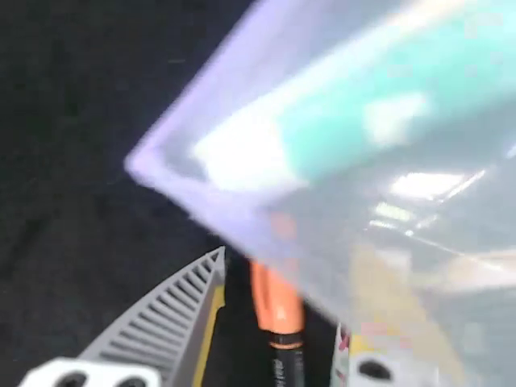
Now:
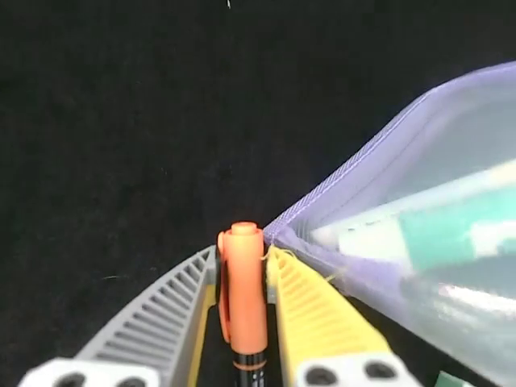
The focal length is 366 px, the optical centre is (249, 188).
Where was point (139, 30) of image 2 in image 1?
out of view
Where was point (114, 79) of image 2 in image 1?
out of view
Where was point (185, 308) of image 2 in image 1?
on the gripper
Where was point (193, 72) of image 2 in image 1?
out of view
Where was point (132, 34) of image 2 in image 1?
out of view
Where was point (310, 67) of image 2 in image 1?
out of view
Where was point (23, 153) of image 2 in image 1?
out of view
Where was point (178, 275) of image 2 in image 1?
on the gripper
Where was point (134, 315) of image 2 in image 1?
on the gripper
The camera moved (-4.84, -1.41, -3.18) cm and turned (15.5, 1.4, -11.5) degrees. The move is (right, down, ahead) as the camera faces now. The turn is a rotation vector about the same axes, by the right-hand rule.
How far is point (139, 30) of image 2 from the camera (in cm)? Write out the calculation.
In image 1: out of view, so can't triangulate
Depth ≈ 17.4 cm
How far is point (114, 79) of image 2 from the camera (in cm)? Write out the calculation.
In image 1: out of view, so can't triangulate
Depth ≈ 16.8 cm
